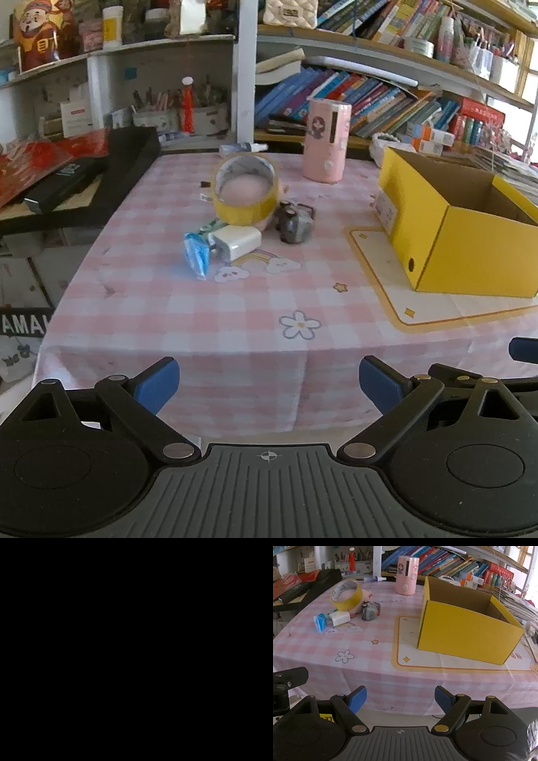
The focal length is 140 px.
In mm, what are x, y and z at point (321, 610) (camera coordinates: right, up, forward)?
(-281, 147, 393)

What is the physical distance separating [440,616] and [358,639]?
0.19 meters

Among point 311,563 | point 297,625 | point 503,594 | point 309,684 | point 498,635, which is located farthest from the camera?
point 311,563

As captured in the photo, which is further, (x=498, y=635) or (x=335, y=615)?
(x=335, y=615)

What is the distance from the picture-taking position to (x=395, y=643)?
31.1 centimetres

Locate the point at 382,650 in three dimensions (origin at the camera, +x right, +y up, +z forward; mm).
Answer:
(-48, 7, 291)

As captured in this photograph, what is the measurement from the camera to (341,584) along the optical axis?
0.33 meters

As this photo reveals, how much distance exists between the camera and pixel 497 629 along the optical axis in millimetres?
236

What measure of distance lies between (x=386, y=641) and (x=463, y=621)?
0.17 meters

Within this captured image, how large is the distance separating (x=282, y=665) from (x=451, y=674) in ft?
1.31

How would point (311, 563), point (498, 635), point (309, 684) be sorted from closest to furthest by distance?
point (498, 635) → point (309, 684) → point (311, 563)

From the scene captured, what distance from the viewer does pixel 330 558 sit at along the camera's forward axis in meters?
0.71

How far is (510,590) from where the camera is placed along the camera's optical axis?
65.1cm

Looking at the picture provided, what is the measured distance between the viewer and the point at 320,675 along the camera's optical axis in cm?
26.1

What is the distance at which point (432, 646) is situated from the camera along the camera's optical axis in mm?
294

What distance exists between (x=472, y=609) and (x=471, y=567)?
1.475ft

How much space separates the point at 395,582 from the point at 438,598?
1.147ft

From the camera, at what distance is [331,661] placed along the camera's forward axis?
251 millimetres

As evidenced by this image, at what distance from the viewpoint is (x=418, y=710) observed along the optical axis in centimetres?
34.5

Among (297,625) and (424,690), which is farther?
(297,625)

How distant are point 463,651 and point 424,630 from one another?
0.10 meters

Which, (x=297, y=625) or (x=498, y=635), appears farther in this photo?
(x=297, y=625)

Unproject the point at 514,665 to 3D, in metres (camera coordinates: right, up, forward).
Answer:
(0.316, -0.033, 0.312)
